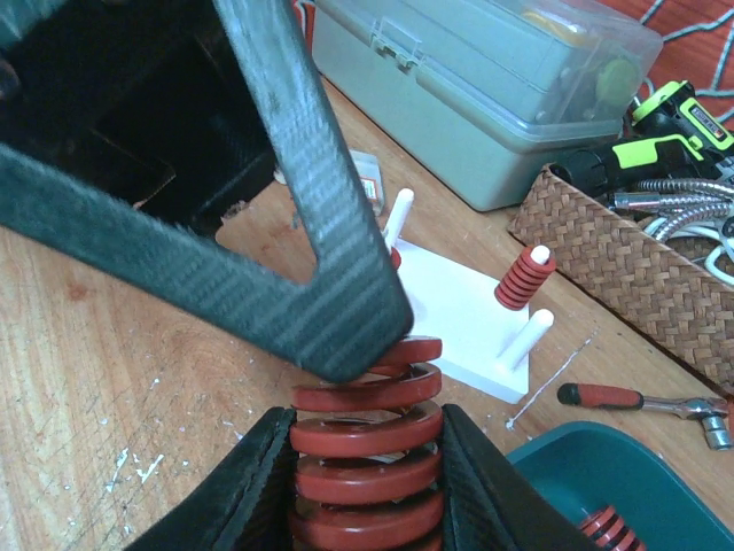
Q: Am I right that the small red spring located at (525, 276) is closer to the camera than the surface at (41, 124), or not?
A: no
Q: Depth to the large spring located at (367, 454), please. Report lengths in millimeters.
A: 75
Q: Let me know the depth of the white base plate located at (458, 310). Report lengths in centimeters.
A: 37.0
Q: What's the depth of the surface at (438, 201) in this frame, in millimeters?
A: 521
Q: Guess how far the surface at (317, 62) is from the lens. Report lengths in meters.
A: 0.694
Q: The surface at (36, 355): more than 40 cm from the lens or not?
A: no
